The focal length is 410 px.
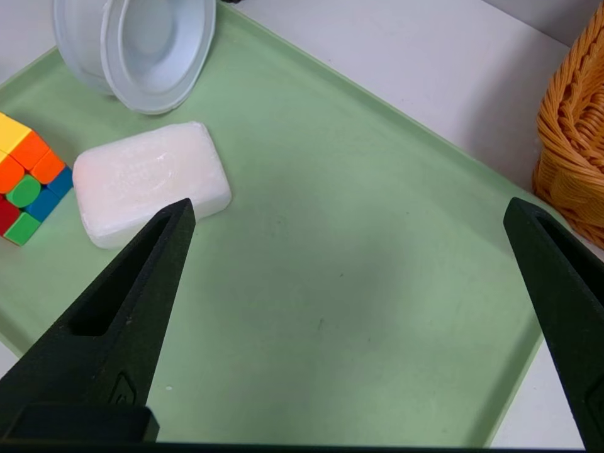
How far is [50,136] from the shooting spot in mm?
283

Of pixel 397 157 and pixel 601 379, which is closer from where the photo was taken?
pixel 601 379

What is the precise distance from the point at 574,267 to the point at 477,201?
199 mm

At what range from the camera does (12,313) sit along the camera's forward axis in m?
0.238

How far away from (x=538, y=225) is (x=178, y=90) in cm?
25.9

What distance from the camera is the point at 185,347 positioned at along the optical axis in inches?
9.24

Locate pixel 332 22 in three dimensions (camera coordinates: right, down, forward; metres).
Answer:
(0.026, -0.171, 0.341)

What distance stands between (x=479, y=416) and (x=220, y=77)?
0.286 m

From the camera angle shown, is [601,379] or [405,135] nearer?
[601,379]

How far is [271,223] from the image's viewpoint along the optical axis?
266 mm

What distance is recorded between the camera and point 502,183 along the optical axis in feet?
0.911

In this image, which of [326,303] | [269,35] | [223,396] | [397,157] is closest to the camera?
[223,396]

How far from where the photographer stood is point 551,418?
0.231 metres

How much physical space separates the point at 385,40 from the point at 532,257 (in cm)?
28.6

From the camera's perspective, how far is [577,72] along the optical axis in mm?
213

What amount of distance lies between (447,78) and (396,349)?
0.217 metres

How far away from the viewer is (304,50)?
0.312m

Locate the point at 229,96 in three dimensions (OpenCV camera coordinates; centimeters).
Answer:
(-5.3, -9.6, 30.4)

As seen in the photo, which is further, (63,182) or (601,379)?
(63,182)

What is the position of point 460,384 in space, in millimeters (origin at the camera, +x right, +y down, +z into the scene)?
(92, 91, 233)

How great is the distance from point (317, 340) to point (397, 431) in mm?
66

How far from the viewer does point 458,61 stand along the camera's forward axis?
330mm

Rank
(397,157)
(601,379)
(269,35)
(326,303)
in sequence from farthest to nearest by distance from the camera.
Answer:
(269,35)
(397,157)
(326,303)
(601,379)
